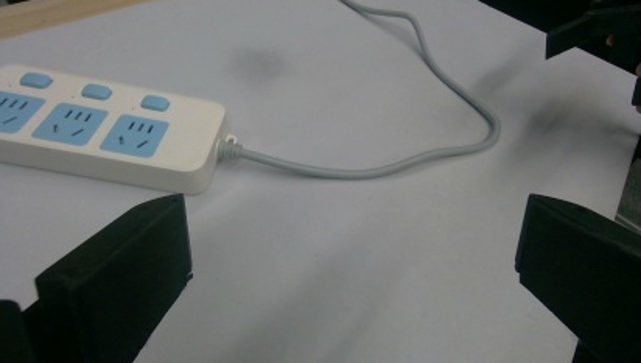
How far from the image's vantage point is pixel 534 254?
8.0cm

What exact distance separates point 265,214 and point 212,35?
22.8cm

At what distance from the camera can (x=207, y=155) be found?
23.0 centimetres

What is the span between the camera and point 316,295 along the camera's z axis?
0.21 meters

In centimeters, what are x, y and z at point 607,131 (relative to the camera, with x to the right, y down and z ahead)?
(31.7, -5.5, 36.8)

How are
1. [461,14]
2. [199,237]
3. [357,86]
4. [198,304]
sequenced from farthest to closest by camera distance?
[461,14], [357,86], [199,237], [198,304]

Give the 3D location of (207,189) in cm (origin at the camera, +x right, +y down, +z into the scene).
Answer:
(-8.2, 0.6, 24.5)

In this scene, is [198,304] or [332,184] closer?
[198,304]

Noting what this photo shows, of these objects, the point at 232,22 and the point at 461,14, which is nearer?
the point at 232,22

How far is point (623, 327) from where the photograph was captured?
0.205ft

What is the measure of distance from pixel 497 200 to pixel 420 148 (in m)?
0.08

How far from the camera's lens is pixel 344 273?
0.22m

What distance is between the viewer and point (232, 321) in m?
0.20

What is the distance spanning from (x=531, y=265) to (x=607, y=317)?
1.8 centimetres

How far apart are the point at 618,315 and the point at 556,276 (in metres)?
0.01

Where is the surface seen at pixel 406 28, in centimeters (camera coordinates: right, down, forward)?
(11.1, -19.6, 43.3)

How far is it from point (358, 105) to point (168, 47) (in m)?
0.20

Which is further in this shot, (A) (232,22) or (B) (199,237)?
(A) (232,22)

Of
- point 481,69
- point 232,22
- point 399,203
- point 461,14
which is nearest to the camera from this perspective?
point 399,203

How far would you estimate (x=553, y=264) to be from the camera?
0.08m

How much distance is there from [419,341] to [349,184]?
120 mm

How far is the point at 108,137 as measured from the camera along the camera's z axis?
0.22 meters

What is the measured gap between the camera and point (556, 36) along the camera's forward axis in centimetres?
29.8
